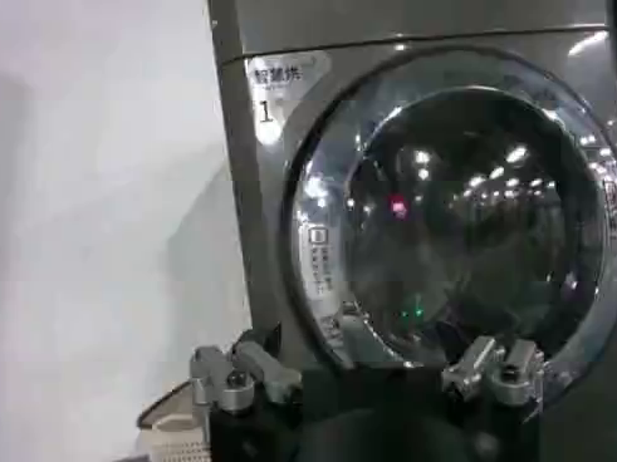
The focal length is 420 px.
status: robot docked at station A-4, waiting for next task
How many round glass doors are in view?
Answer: There is one round glass door.
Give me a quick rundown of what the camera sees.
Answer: A dark grey front-loading laundry machine with a round glass door fills the right side, next to a plain white wall. Part of a light-coloured basket shows at the lower left. The gripper's metal and black parts are along the bottom edge.
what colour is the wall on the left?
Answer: White
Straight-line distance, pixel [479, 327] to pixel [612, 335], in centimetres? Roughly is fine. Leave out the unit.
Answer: 21
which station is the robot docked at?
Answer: Station A-4
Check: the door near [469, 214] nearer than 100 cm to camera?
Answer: yes
